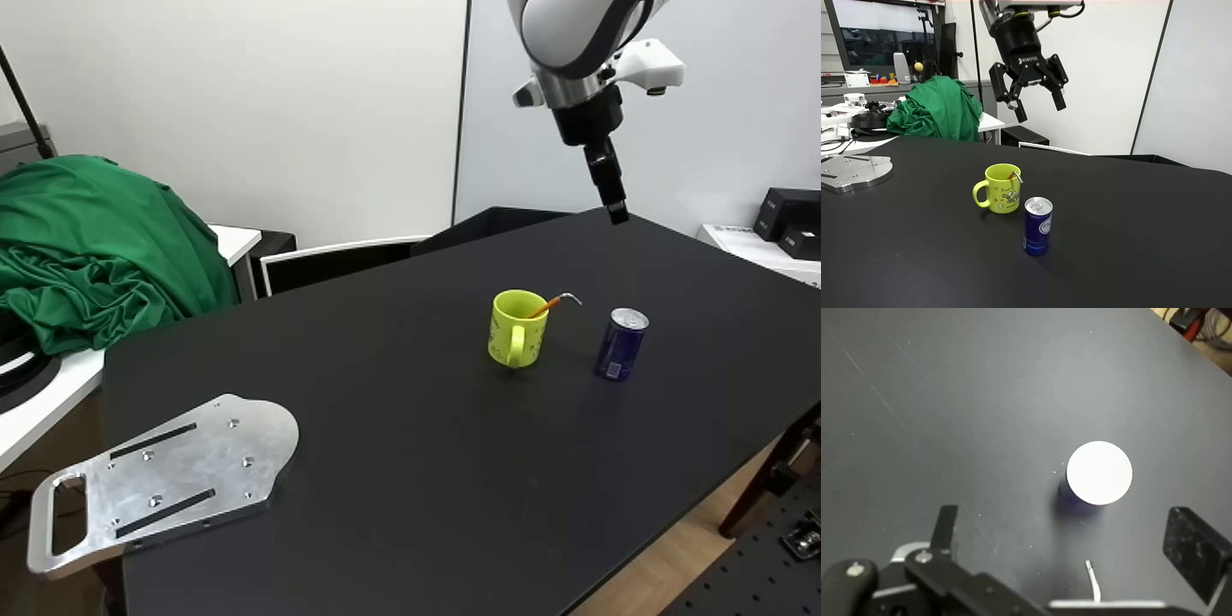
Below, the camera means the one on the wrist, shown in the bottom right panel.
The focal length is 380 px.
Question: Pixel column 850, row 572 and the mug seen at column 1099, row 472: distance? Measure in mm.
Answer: 248 millimeters

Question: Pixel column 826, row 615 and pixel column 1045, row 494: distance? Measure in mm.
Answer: 347 millimeters

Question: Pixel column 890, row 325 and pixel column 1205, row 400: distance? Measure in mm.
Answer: 381 millimeters

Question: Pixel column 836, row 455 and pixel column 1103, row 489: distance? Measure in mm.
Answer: 315 millimeters

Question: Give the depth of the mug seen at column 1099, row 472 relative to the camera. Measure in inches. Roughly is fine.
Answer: 13 inches

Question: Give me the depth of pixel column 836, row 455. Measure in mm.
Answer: 441 millimeters

